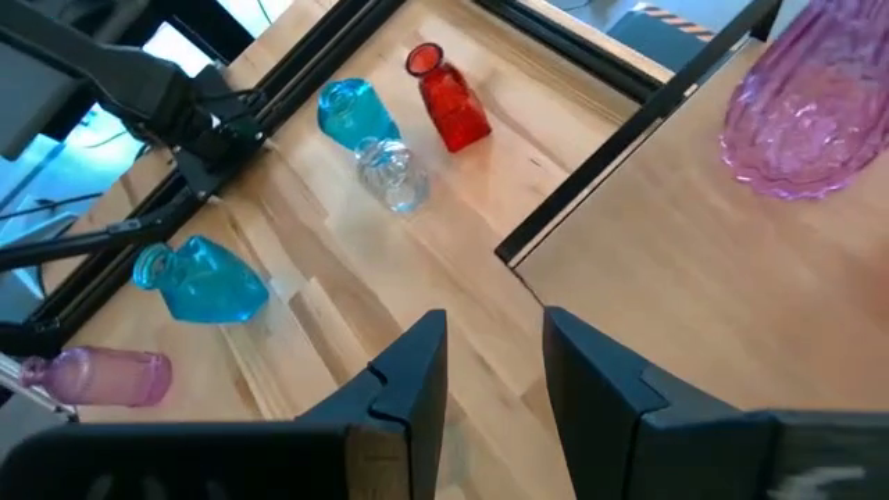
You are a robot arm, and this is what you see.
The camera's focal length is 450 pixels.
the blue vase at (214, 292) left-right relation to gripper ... Left
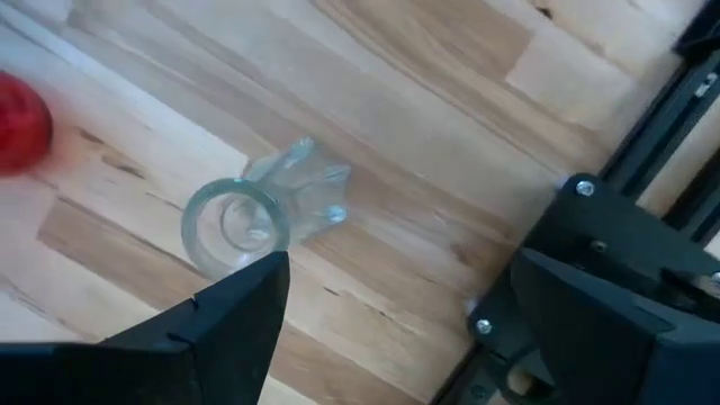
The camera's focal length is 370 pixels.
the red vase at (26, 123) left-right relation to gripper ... Left
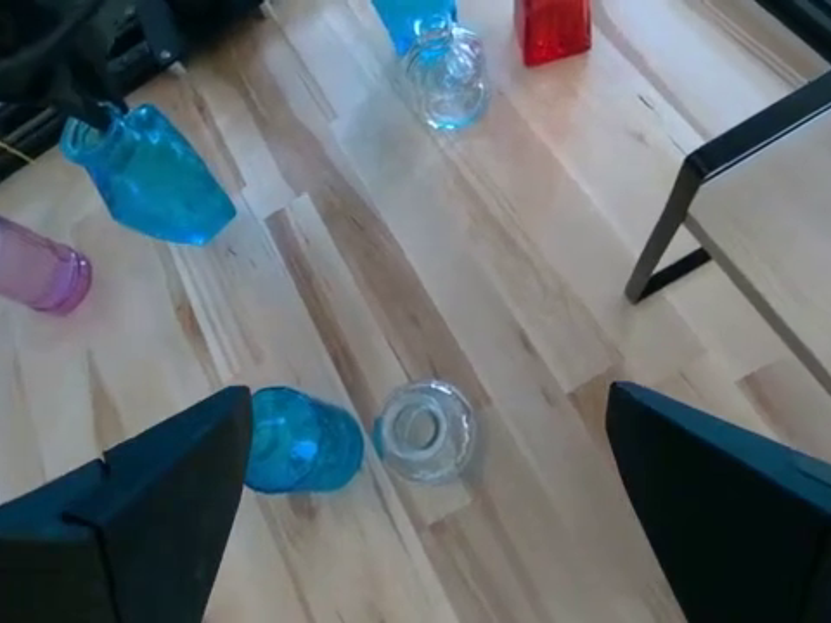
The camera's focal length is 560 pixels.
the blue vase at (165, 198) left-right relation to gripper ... Left
